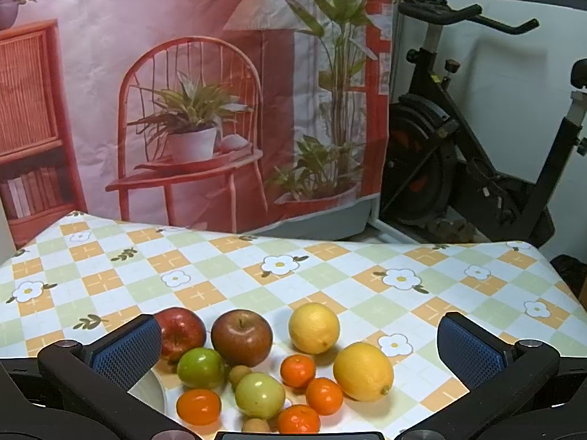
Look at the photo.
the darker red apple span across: 2.6 in
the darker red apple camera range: 16.6 in
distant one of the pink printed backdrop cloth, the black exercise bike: The black exercise bike
